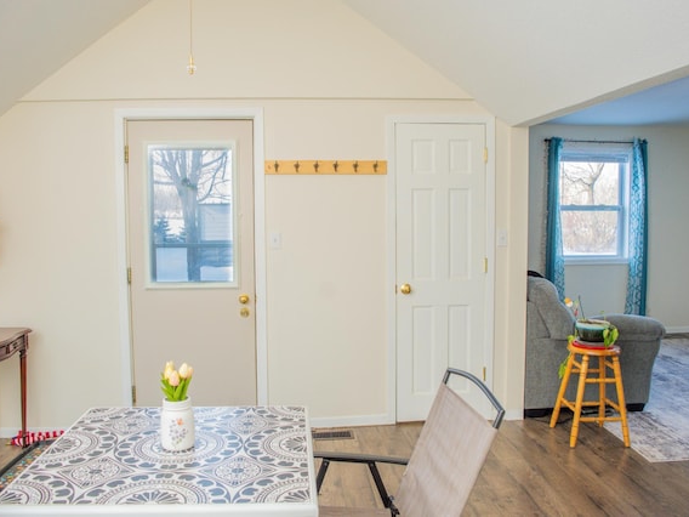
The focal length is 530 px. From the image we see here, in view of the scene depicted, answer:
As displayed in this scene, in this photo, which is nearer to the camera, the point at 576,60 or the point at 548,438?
the point at 576,60

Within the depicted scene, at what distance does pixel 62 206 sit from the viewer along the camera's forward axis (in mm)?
3336

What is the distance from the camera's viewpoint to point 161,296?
135 inches

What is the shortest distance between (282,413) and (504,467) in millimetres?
1640

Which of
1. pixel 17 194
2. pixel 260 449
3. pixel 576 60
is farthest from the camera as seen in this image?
pixel 17 194

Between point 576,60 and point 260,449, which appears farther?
point 576,60

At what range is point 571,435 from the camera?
3329mm

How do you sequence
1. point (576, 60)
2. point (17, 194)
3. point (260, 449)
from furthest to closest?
point (17, 194)
point (576, 60)
point (260, 449)

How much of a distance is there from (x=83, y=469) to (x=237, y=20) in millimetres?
2787

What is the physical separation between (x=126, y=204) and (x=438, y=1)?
222cm

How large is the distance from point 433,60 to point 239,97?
1.27m

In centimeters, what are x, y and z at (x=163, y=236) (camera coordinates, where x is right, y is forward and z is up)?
(-118, 341, 15)

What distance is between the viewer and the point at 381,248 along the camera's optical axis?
3552mm

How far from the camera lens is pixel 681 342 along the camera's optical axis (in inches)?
235

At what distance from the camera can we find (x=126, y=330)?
3.41m

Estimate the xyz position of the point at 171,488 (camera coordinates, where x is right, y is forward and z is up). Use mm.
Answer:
(-480, 1452, -637)

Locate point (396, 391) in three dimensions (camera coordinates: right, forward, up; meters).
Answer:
(0.35, 3.61, -0.91)

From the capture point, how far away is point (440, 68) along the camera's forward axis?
344 centimetres

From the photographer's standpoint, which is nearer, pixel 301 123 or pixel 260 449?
pixel 260 449

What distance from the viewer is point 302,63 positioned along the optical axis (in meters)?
3.40

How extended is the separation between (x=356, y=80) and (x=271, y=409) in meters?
2.26

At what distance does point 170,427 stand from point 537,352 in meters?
2.82

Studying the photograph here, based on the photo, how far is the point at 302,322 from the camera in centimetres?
351
